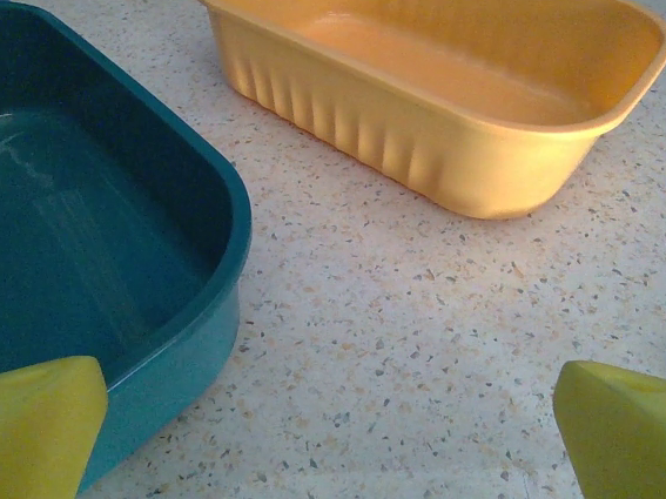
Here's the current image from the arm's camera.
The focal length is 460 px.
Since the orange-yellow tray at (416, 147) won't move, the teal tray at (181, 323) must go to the right in the image to meet it.
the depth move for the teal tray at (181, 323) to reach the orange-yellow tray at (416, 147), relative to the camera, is farther
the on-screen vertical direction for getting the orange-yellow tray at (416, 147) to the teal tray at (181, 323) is down
